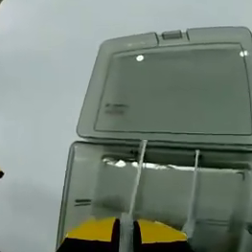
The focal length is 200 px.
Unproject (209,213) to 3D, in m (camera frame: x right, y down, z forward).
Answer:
(0.073, 0.076, 0.155)

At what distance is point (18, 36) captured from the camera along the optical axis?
1.314 feet

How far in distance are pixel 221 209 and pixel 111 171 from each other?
0.375 feet

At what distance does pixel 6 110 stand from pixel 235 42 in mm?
366

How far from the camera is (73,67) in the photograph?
27.7cm

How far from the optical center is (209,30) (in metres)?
0.172

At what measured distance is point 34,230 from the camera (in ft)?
0.739

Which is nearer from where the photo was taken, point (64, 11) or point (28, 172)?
point (28, 172)

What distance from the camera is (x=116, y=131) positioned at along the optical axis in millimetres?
182

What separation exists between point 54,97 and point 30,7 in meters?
0.364

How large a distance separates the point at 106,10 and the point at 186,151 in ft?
0.841

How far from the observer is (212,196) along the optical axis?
0.158 metres

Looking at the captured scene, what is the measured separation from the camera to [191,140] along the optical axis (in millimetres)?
150

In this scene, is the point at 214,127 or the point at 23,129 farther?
the point at 23,129

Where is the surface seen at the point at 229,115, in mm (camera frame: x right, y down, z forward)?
(83, -9, 148)

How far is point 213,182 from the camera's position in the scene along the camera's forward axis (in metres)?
0.162

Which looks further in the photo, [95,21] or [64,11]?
[64,11]

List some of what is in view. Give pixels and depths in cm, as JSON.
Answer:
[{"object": "box", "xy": [241, 202], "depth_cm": 14.5}]
